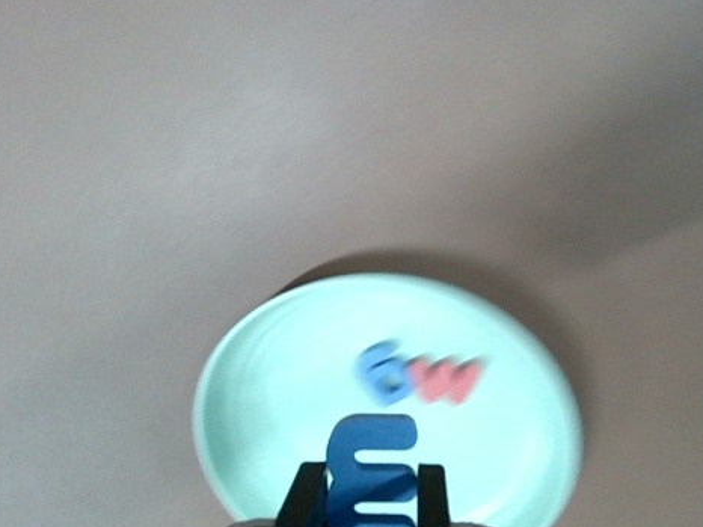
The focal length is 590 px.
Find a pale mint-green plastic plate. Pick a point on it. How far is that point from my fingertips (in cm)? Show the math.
Where the fingertips would meet: at (370, 514), depth ≈ 16.4 cm
Pale mint-green plastic plate: at (279, 381), depth ≈ 32.3 cm
Forward = object depth - fingertip depth = 32.3 - 16.4 = 15.9 cm
Right of the fingertips ≈ -6.0 cm
Down from the fingertips ≈ -1.4 cm
Total distance = sqrt(forward^2 + right^2 + down^2) = sqrt(15.9^2 + (-6.0)^2 + (-1.4)^2) = 17.1 cm
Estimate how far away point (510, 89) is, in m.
0.256
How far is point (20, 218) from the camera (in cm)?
30.3
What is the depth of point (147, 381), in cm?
33.6
